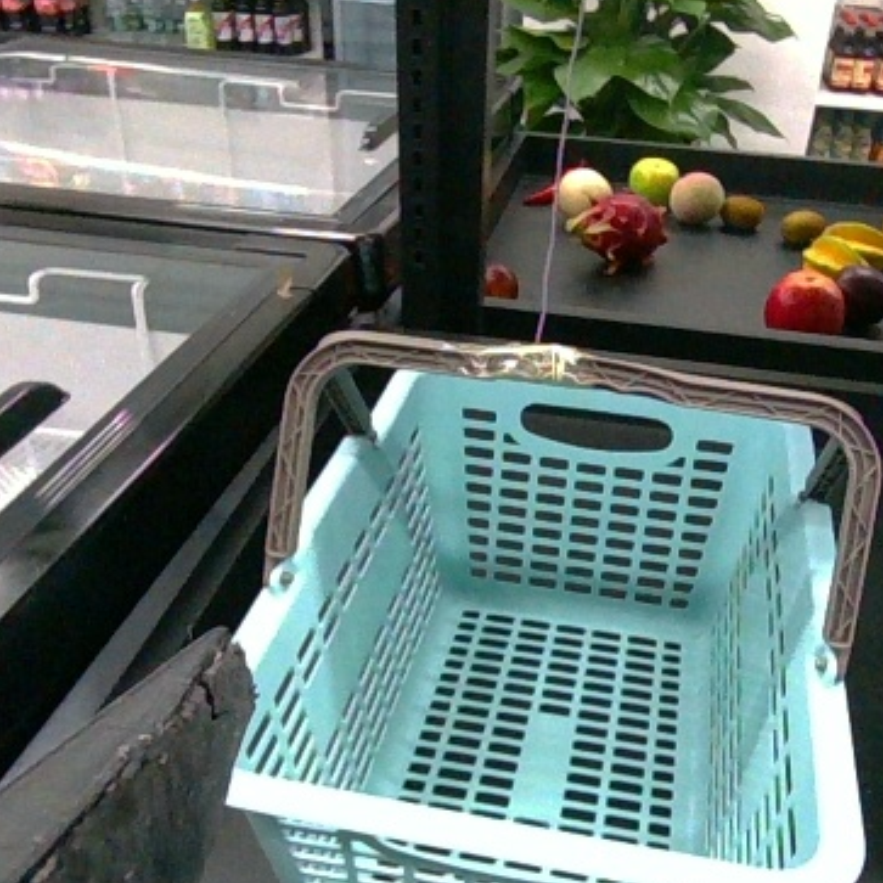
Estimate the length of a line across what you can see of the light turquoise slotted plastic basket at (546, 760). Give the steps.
Real span ≈ 28.4 cm
Opposite edges: (247, 618), (848, 728)
Span in pixels = √((848 − 247)² + (728 − 618)²) = 611 px
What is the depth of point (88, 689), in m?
0.582
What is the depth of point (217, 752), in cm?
9.5
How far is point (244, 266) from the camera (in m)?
0.925
